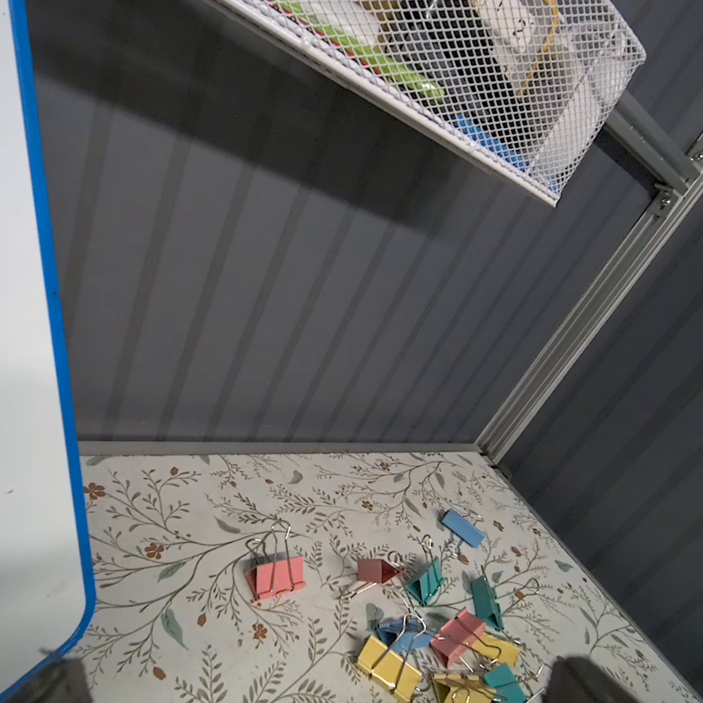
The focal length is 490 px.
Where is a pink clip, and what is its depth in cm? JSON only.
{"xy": [458, 635], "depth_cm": 45.1}
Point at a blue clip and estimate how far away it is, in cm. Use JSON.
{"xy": [453, 520], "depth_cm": 60.3}
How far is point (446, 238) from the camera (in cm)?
54.7
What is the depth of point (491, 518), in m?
0.668
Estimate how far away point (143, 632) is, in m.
0.354
